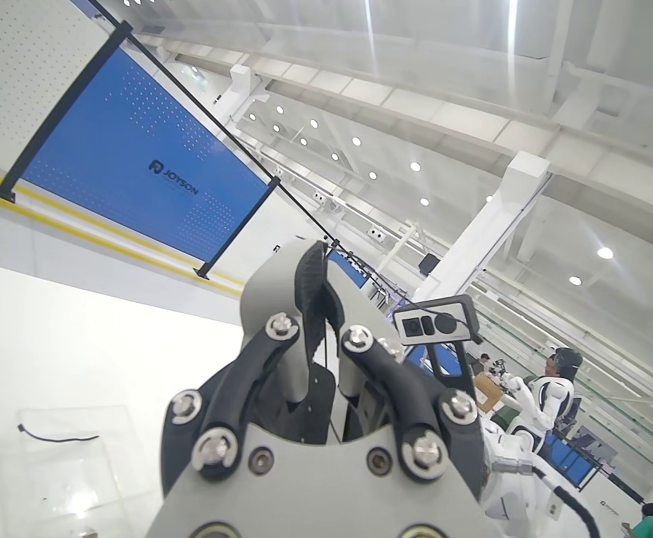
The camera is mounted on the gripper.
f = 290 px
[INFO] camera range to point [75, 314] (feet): 1.3
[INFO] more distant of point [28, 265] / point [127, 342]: point [28, 265]
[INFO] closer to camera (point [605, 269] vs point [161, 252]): point [161, 252]
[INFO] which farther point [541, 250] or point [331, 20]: point [541, 250]
